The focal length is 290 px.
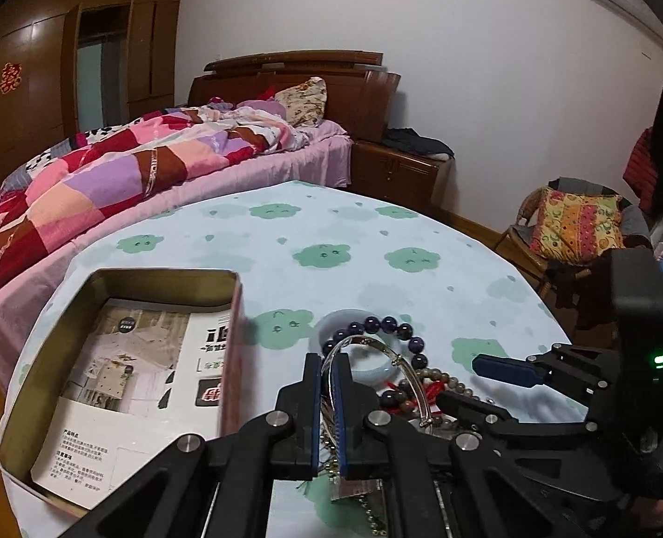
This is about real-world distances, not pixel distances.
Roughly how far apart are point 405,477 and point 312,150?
1.437 meters

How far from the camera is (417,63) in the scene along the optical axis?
4.599ft

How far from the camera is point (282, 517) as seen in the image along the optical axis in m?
0.111

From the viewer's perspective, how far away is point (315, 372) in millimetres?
100

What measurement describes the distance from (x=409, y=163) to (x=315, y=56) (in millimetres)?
1037

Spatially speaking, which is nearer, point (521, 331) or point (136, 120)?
point (521, 331)

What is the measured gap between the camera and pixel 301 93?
5.074 feet

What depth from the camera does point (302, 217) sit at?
14.85 inches

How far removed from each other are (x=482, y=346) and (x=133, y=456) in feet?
0.935

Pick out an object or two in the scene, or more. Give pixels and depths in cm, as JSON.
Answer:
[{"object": "tin box", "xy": [125, 376], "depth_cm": 16.1}]

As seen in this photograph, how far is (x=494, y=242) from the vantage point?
5.500 feet

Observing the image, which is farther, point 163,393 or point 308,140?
point 308,140

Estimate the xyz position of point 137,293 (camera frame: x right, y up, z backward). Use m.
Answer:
(-0.174, -0.019, -0.214)

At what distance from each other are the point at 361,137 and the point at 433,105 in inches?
20.46

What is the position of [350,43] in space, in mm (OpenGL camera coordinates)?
(141, 1561, -1519)

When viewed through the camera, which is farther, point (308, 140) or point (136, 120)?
point (136, 120)

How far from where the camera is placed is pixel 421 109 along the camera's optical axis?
155.4cm

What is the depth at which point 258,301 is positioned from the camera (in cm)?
25.3
